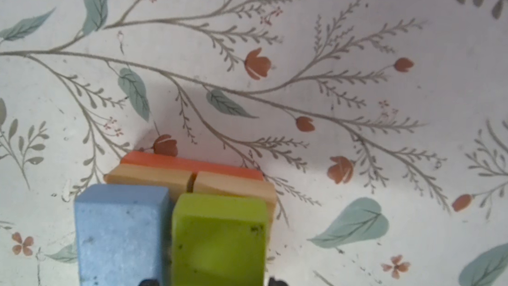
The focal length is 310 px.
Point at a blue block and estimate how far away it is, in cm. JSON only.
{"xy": [123, 215], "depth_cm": 9.8}
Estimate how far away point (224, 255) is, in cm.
9.6
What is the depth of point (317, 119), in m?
0.13
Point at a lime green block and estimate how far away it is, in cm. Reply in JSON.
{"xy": [221, 226], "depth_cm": 9.5}
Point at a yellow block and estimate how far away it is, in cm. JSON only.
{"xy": [132, 174], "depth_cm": 11.4}
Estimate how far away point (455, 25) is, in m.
0.12
